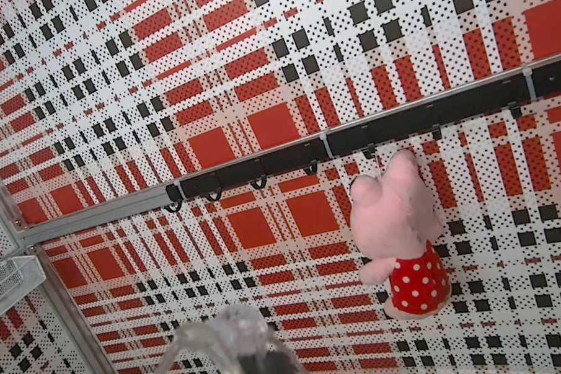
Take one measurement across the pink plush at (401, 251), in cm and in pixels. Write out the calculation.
Real size ≈ 18.4 cm
Opposite edges: (386, 168), (413, 318)
Size in pixels = √((413 - 386)² + (318 - 168)²) = 152 px
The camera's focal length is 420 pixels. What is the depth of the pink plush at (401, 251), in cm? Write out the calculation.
Distance = focal length × real size / size in pixels = 420 × 18.4 / 152 = 50.8 cm
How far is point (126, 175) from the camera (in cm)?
75.3
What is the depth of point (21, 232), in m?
0.888
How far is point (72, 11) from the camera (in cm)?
65.3
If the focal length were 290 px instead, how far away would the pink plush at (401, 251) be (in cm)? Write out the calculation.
Distance = focal length × real size / size in pixels = 290 × 18.4 / 152 = 35.1 cm
